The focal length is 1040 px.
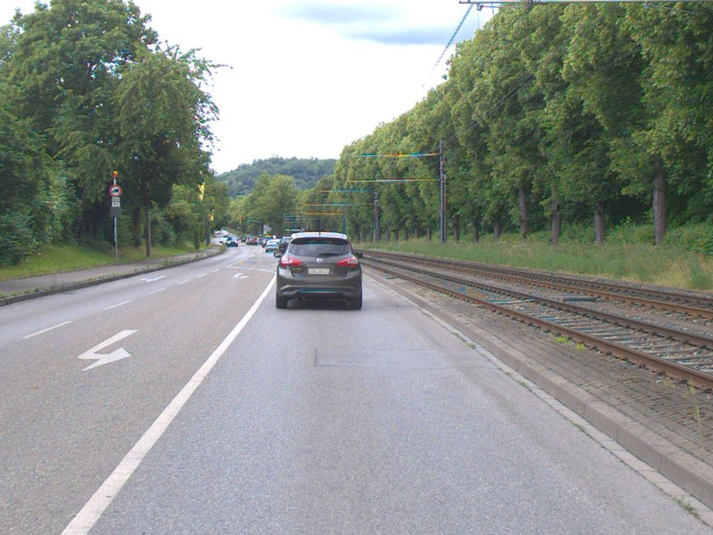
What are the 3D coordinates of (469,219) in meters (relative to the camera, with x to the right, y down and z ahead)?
(8.71, -3.55, 79.93)

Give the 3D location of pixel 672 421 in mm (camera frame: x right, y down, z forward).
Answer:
(2328, 1078, 7729)

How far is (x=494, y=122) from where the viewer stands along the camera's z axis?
6495 centimetres

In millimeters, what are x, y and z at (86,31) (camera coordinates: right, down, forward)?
(-15175, -12643, 57791)

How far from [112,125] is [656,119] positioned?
3130 cm

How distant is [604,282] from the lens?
31.3 metres

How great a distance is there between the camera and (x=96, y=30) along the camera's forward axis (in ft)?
190

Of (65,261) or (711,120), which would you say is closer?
(711,120)

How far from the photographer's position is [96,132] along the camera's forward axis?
5651 cm

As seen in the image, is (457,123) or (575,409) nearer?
(575,409)

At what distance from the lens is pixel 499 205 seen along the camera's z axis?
71317mm

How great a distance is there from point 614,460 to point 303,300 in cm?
1355

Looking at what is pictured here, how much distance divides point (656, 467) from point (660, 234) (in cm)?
3557

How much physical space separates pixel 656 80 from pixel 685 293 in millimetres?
14842

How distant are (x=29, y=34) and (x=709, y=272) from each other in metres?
44.9

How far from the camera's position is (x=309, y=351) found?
43.8 feet

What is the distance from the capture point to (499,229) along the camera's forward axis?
73.0 meters

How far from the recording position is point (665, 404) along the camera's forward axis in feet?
26.9

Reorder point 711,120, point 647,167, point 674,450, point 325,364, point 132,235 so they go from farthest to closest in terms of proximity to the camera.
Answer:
point 132,235
point 647,167
point 711,120
point 325,364
point 674,450

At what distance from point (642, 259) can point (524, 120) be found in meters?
18.8

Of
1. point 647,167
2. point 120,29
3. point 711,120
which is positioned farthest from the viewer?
point 120,29

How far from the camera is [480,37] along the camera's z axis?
212 feet
